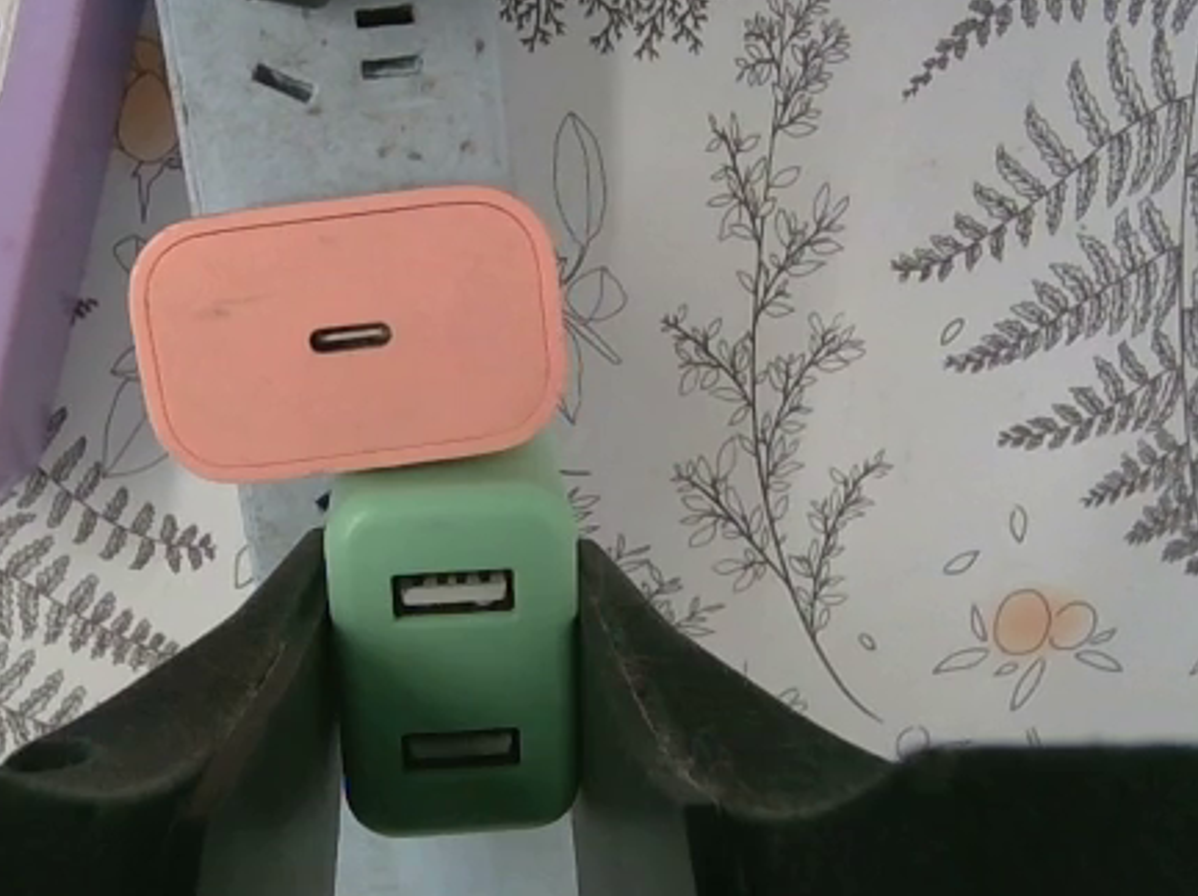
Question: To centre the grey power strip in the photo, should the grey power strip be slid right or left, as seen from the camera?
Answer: Right

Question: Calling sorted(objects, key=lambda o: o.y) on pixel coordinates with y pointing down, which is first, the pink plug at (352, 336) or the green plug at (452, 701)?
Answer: The pink plug

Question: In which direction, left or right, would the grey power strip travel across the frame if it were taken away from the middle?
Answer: Left

